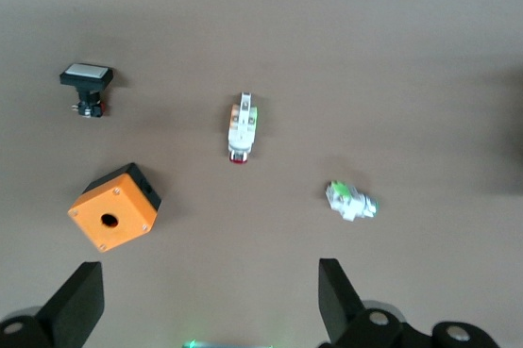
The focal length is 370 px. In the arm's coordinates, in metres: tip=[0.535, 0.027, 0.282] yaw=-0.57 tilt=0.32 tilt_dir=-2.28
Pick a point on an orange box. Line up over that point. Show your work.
Orange box: at (114, 211)
Spot straight below the gripper: (238, 83)
Error right in the picture ≈ -0.148 m
Error up in the picture ≈ -0.139 m
Picture right, in the arm's axes = (cos(yaw), sin(yaw)) = (cos(-0.57), sin(-0.57)) = (0.842, -0.540)
Picture up, in the arm's axes = (-sin(yaw), cos(yaw)) = (0.540, 0.842)
Move = error right × picture right + error up × picture up = -0.148 × (0.842, -0.540) + (-0.139) × (0.540, 0.842) = (-0.200, -0.037) m
Goal = tip + move = (0.535, 0.027) + (-0.200, -0.037) = (0.335, -0.010) m
Distance to move = √((-0.200)² + (-0.037)²) = 0.203 m
Already lined up (within 0.02 m)? 0.203 ≥ 0.02, so no
